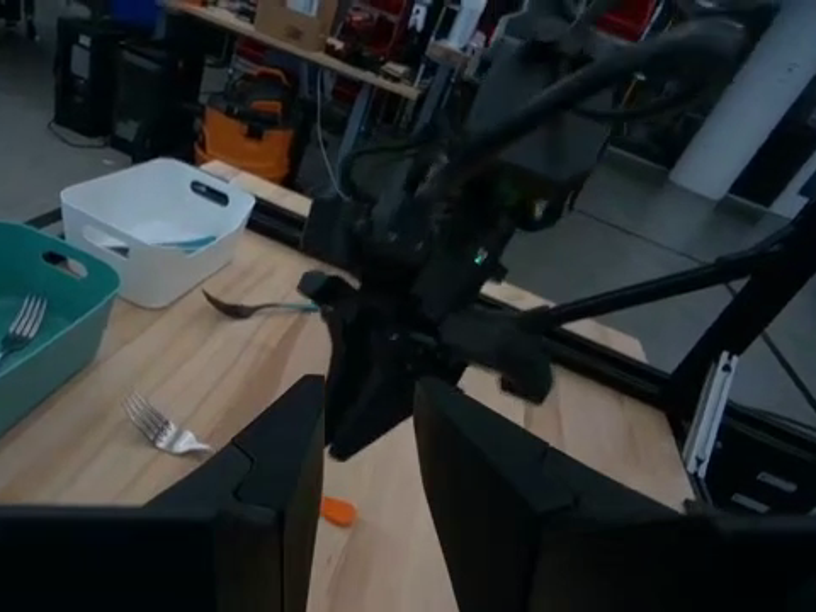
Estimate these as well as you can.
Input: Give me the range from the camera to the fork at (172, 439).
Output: 44.2 cm
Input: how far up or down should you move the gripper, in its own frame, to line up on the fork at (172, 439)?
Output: down by 19.2 cm
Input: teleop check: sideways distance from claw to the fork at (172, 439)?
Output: left by 13.6 cm
